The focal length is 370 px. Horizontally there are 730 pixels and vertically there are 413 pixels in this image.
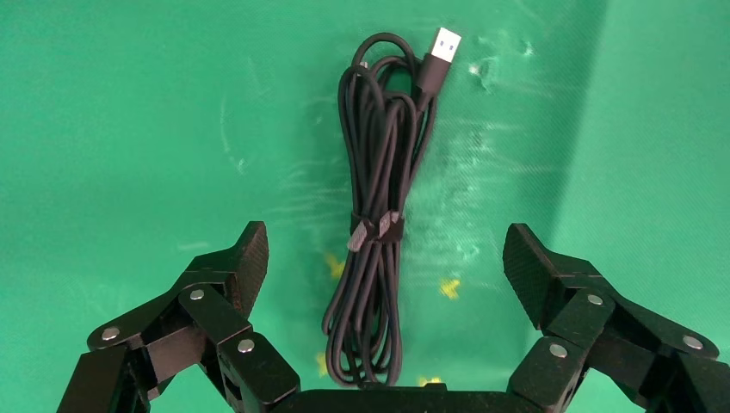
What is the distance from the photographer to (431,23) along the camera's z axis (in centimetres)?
18.0
